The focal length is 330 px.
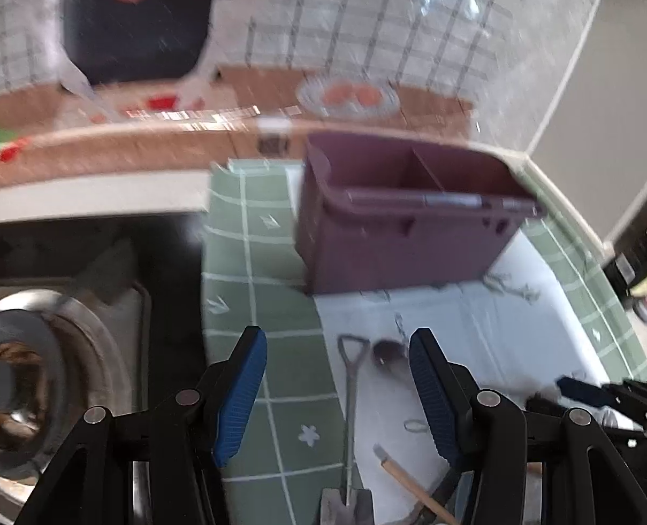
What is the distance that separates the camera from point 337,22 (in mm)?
255

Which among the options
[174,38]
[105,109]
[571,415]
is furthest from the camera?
[105,109]

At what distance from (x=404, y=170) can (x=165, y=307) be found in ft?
0.73

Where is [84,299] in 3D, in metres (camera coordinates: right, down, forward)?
(-0.180, 0.030, 0.199)

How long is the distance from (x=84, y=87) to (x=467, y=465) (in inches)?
15.69

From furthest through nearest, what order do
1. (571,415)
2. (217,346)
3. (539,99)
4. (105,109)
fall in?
(539,99), (105,109), (217,346), (571,415)

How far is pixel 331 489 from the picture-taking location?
0.17 metres

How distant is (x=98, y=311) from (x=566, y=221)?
0.54m

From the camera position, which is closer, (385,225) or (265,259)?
(385,225)

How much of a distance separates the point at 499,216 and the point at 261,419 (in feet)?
0.70

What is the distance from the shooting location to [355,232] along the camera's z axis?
210 millimetres

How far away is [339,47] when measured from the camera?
0.909ft

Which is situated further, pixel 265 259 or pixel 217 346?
pixel 265 259

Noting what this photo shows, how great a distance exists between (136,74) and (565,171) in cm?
55.6

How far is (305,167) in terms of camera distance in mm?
222

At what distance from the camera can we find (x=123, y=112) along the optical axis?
0.27 m

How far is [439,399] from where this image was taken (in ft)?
0.27

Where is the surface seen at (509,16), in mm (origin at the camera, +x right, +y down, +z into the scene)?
(216, -286, 258)

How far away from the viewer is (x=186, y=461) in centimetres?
5.6

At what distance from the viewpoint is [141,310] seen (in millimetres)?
209

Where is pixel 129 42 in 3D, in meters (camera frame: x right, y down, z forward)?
(-0.187, -0.204, 0.218)

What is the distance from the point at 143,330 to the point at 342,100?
0.29 m

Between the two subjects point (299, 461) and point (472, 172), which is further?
point (472, 172)
